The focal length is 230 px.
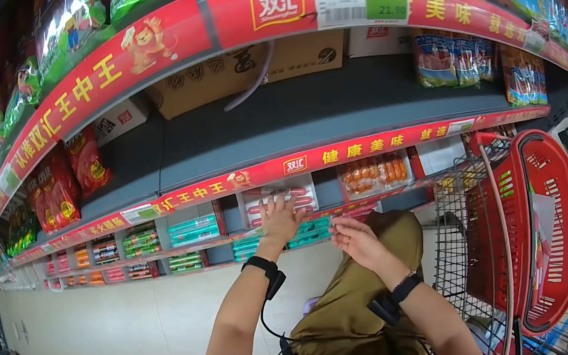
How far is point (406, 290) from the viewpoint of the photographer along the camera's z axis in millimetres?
314

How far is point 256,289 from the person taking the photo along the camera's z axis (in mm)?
360

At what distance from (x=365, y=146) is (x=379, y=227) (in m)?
0.233

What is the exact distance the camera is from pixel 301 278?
3.071 ft

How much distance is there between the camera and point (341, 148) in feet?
1.108

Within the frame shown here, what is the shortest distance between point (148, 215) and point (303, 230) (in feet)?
1.875

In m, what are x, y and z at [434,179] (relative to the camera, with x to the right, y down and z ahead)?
(0.475, 0.000, 0.606)

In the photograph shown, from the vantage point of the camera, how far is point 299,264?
0.938 m

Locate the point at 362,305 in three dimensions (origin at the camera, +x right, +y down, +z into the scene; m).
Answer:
(0.154, 0.251, 0.377)

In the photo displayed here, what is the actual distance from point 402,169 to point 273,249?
1.285ft

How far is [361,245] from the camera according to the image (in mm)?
406

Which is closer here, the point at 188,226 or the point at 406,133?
the point at 406,133

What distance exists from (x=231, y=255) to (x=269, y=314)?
1.100 ft

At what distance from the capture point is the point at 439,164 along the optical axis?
0.602 m

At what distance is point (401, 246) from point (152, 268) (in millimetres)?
942

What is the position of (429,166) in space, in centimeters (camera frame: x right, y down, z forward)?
(45.3, -4.4, 60.6)

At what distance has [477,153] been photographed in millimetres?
361

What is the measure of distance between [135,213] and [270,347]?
85.4cm

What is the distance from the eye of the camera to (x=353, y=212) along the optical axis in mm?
816
